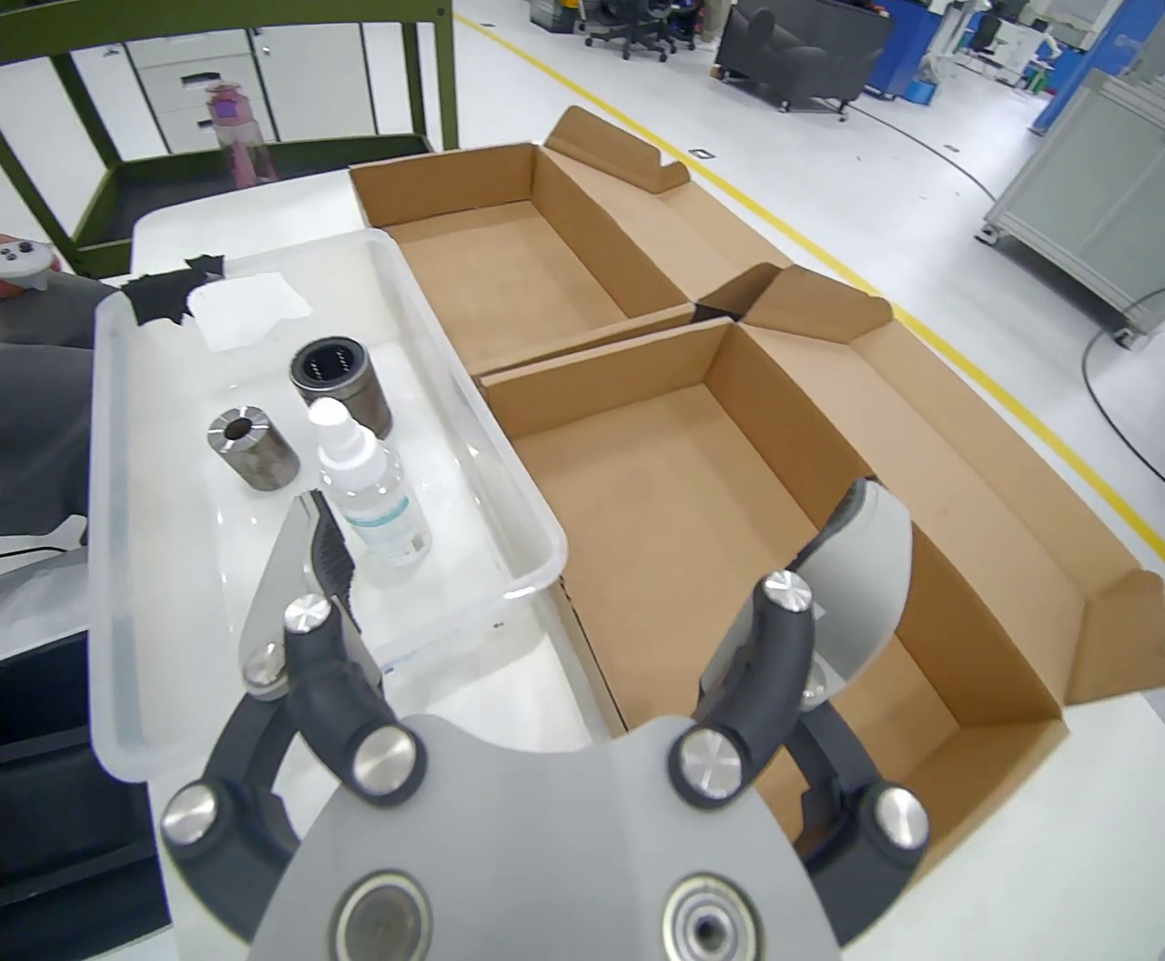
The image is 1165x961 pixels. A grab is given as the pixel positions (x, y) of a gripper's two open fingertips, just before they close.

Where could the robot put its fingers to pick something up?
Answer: [[289, 460], [416, 467]]

